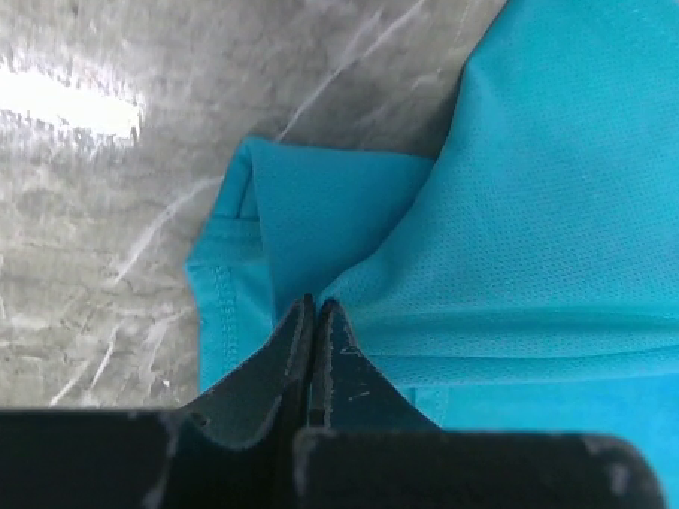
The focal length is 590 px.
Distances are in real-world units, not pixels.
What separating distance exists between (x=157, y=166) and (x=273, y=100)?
0.04m

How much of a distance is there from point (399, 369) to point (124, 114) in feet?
0.33

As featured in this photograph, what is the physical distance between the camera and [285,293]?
158 mm

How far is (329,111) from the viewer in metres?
0.16

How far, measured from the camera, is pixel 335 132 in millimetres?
167

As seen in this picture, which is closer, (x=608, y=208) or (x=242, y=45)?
(x=242, y=45)

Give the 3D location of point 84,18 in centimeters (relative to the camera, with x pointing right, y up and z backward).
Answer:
(-6.1, 5.7, -13.9)

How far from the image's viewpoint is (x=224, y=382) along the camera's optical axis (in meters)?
0.09

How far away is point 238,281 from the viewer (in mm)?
182

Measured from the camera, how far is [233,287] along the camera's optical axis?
7.25 inches

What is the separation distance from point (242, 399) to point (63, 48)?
0.11 metres

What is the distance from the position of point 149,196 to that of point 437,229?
0.267 feet

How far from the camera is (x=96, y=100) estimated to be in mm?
150

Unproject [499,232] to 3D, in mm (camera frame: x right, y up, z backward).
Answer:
(45, 6, -163)

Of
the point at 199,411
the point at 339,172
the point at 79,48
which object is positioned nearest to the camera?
the point at 199,411

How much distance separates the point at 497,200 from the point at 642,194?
50 mm

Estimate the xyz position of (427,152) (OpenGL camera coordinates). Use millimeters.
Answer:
(27, 31, -176)

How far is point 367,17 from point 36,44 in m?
0.08

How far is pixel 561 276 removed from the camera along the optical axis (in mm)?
168

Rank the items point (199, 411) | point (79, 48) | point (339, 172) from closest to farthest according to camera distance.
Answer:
point (199, 411) < point (79, 48) < point (339, 172)

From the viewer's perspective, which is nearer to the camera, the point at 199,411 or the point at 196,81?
the point at 199,411

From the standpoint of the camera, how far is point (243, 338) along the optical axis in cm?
19.3
